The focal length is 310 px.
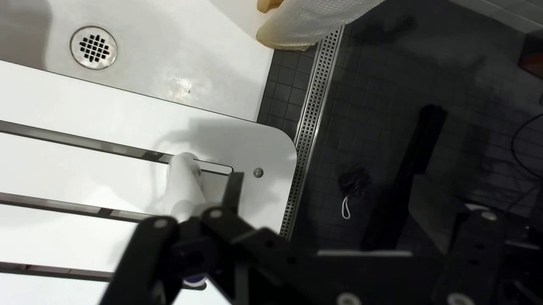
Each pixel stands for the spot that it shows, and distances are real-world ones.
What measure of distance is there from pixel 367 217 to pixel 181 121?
883 mm

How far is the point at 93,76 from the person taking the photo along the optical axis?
0.860 meters

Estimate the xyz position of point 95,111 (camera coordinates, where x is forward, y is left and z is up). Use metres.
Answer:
(0.397, 0.225, 0.052)

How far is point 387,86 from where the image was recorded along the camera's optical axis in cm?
107.5

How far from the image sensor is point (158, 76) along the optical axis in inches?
35.32

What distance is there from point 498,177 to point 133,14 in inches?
56.97

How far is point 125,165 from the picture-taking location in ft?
1.358

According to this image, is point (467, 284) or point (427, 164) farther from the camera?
point (427, 164)

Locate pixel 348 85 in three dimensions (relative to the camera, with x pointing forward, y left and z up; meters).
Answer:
(1.038, -0.255, 0.223)

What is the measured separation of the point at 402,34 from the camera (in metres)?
1.071

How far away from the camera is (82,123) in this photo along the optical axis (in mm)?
395

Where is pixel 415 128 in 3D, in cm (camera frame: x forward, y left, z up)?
(112.3, -51.9, 8.5)

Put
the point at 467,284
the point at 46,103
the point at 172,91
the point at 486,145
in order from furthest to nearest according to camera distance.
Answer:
the point at 486,145 → the point at 172,91 → the point at 46,103 → the point at 467,284

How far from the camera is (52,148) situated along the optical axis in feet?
1.276

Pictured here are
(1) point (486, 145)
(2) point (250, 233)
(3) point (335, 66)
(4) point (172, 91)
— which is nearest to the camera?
(2) point (250, 233)

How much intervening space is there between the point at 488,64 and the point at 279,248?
4.642 feet

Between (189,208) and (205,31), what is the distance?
78.0cm

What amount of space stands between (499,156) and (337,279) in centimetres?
148.2

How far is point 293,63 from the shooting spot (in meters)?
0.980

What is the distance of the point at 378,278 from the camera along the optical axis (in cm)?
8.6

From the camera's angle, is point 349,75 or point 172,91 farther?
point 349,75

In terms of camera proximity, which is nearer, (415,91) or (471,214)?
(471,214)

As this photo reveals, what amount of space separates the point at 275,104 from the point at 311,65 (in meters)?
0.172
